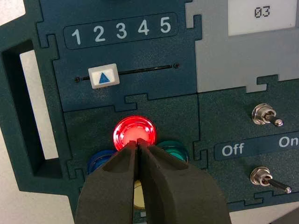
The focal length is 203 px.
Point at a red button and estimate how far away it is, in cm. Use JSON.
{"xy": [135, 130], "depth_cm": 14.9}
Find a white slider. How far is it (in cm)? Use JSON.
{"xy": [104, 76], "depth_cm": 12.8}
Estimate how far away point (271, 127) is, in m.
0.16
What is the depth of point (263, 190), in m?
0.17
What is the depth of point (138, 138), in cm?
14.6
